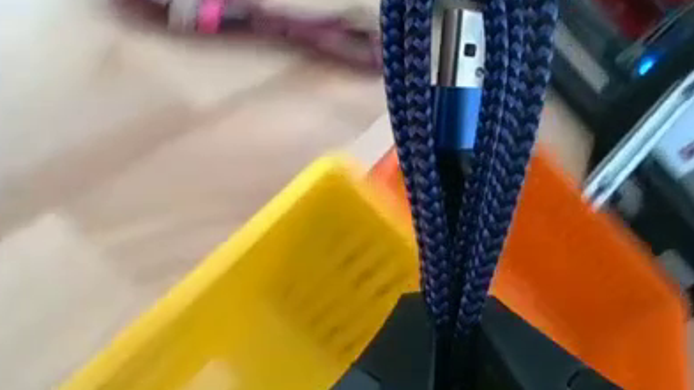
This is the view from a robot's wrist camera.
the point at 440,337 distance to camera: 9 cm
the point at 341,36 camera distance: 33 cm
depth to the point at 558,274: 27 cm
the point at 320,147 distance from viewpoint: 28 cm
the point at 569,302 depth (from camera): 28 cm
